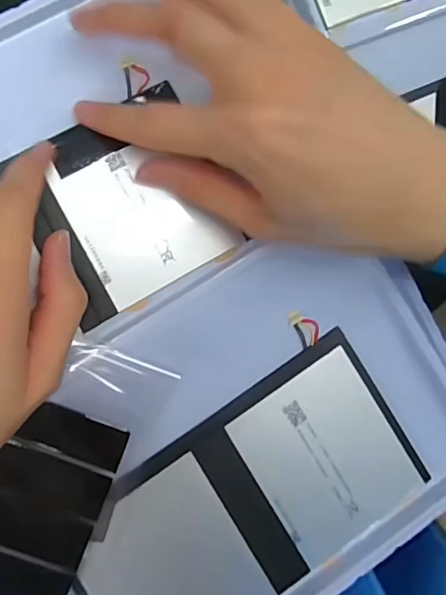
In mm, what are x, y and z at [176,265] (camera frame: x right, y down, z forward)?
(-24, -16, 239)

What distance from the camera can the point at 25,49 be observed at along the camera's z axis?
214 millimetres

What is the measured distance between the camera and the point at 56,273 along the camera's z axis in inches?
7.77

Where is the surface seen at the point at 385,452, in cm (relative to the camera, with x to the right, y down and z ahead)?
(8.2, 7.8, 27.0)

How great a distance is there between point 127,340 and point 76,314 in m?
0.04

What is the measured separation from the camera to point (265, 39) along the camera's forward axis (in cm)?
17.5

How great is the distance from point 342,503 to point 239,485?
5.4cm

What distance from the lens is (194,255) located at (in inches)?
9.48

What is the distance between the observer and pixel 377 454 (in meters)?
0.27

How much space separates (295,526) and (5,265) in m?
0.19

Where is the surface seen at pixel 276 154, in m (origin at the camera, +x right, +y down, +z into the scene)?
(0.019, -0.054, 0.179)

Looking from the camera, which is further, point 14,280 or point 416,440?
point 416,440

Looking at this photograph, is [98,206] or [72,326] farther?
[98,206]

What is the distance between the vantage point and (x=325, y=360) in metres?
0.26

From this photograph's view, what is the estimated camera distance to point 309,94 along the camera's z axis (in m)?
0.17

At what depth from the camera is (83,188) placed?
22.5 centimetres

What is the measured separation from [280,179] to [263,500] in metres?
0.16

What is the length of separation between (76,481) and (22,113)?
181 mm

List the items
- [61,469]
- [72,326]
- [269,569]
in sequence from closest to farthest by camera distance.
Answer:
[72,326], [61,469], [269,569]

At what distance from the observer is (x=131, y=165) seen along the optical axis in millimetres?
231

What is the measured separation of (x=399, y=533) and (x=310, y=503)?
4.6 cm

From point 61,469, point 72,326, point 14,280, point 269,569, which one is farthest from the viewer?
point 269,569
